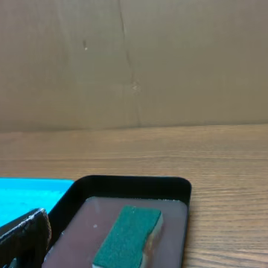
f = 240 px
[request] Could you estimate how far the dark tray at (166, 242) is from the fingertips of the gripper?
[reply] The gap is 233 mm.
